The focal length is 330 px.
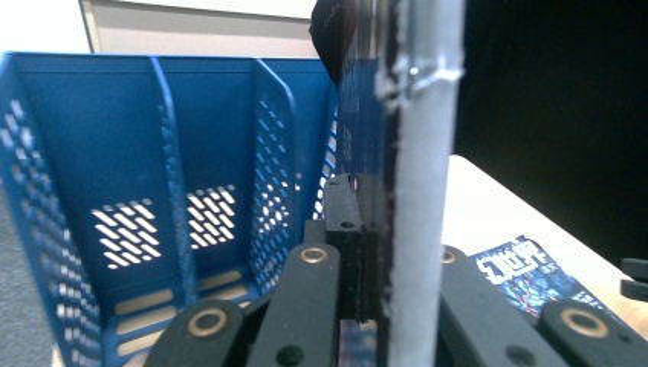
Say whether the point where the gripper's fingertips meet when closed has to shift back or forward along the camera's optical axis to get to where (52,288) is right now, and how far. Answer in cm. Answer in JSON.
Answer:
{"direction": "forward", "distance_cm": 9.0}

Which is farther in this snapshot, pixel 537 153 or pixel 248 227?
pixel 537 153

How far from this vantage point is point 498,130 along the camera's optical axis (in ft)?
5.110

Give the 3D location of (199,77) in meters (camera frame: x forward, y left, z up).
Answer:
(0.273, 0.103, 0.087)

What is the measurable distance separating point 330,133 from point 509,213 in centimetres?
48.5

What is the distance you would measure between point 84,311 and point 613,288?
2.374 feet

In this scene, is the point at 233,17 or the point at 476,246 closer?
the point at 476,246

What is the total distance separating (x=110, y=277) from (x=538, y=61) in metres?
1.623

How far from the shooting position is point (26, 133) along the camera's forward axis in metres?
0.213

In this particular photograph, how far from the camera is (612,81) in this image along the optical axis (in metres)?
1.159

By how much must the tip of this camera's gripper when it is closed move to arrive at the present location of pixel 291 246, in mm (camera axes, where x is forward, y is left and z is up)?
(174, 39, -49)

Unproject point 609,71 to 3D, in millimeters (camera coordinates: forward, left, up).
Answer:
(1163, -1011, 396)

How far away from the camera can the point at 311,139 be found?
36.9cm

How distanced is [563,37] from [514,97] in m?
0.280

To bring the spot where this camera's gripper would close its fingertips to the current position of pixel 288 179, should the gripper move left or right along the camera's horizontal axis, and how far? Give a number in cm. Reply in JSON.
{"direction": "left", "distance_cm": 4.0}

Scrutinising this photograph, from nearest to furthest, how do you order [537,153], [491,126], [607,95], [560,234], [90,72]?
[90,72], [560,234], [607,95], [537,153], [491,126]

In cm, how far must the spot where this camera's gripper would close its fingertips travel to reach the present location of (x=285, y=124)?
15.9

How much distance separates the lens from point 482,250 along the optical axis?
20.21 inches

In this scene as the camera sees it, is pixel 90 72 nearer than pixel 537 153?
Yes

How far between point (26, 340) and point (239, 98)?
103.1 centimetres

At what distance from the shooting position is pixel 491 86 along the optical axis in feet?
5.105

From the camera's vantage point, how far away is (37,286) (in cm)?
18.9

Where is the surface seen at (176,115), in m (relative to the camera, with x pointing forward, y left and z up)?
(0.281, 0.126, 0.057)

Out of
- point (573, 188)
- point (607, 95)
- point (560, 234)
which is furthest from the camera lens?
point (573, 188)

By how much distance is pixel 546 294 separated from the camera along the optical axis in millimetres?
459

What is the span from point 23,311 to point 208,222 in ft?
3.153

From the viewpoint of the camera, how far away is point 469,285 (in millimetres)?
65
